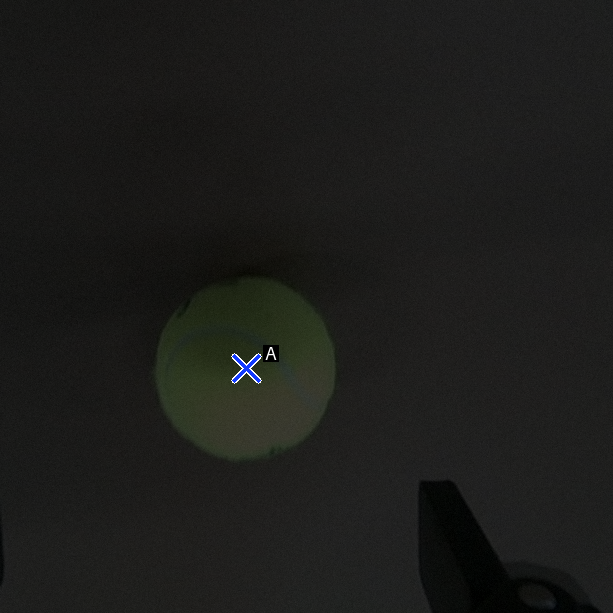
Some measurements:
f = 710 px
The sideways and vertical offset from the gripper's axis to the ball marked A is 8 mm right and 3 mm up.
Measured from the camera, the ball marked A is 252 mm away.
